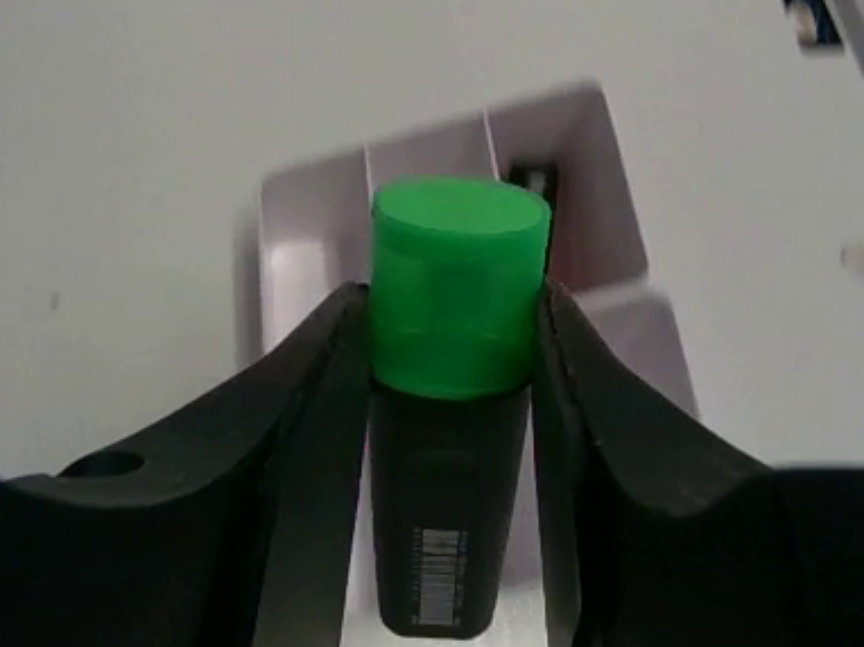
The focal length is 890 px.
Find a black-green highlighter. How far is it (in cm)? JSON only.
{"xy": [458, 243], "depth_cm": 12.4}
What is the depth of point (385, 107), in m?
0.513
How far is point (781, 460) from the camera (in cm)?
45.0
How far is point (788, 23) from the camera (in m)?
0.601
